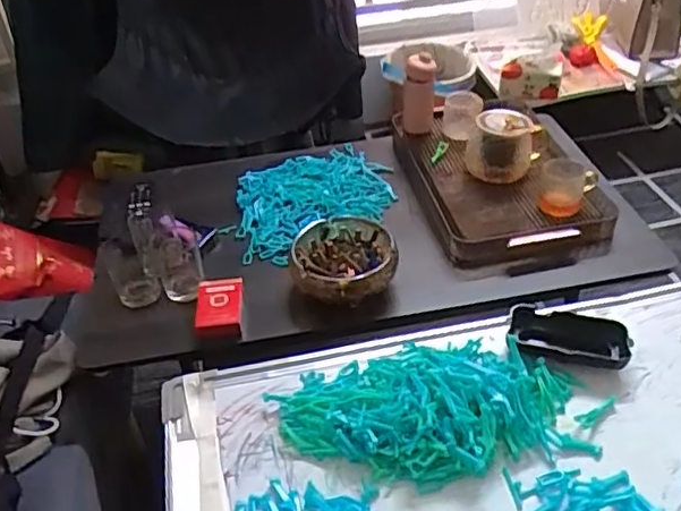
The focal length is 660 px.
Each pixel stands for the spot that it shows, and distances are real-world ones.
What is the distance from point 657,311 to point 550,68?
978mm

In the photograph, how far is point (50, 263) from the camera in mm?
1449

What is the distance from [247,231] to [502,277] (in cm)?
38.8

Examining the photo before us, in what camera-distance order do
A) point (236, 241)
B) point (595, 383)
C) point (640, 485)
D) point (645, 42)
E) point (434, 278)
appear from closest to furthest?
point (640, 485), point (595, 383), point (434, 278), point (236, 241), point (645, 42)

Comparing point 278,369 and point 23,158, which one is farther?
point 23,158

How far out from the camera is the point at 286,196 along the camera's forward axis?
1.059 metres

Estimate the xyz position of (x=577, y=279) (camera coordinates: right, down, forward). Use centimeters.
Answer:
(31.5, 3.2, 87.1)

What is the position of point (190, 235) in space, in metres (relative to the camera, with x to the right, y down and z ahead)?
(-0.216, -0.029, 0.949)

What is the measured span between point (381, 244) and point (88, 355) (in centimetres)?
40.5

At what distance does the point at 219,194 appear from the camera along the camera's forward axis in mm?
1252

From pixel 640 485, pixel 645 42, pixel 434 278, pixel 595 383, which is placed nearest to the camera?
pixel 640 485

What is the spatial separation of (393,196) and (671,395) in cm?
54.9

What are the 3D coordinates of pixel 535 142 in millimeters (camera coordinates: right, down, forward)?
(294, -171, 992)

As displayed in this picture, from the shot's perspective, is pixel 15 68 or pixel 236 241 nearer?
pixel 236 241

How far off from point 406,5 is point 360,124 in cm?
35.5

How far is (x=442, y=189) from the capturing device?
3.248 ft

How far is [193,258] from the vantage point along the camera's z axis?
95.1 cm

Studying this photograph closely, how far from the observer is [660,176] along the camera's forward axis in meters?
1.775

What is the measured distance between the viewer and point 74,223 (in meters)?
1.720

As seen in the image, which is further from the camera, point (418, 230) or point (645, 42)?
point (645, 42)

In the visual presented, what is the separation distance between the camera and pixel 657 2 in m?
1.576

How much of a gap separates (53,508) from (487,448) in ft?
1.725

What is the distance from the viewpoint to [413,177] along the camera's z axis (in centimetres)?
106.9
